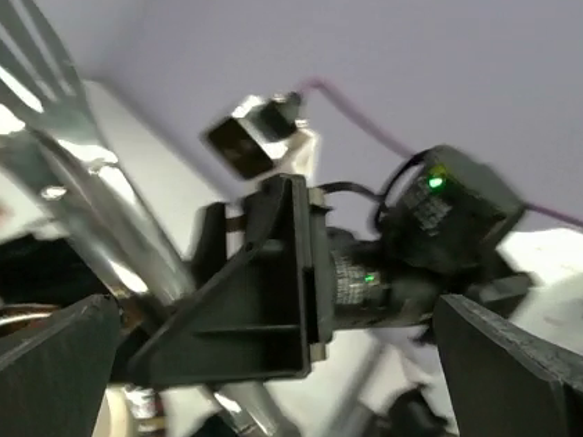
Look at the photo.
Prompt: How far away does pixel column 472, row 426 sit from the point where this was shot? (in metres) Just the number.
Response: 0.114

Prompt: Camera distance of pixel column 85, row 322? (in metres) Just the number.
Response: 0.124

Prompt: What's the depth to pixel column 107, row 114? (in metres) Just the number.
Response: 0.961

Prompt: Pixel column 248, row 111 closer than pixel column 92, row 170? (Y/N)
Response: N

